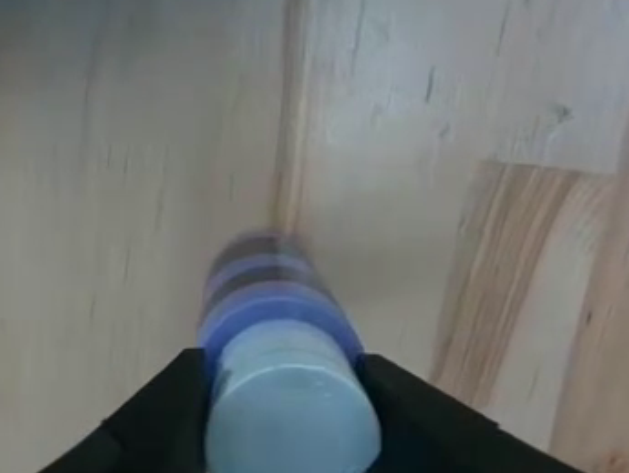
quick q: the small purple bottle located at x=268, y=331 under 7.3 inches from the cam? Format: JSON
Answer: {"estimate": true}
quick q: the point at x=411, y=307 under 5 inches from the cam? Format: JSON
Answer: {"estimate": false}
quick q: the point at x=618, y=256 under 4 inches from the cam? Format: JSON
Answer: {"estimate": false}
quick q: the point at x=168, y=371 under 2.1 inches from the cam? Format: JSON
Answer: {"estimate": false}
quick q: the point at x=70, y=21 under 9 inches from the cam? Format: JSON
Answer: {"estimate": true}
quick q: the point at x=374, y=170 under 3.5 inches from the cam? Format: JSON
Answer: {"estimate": false}
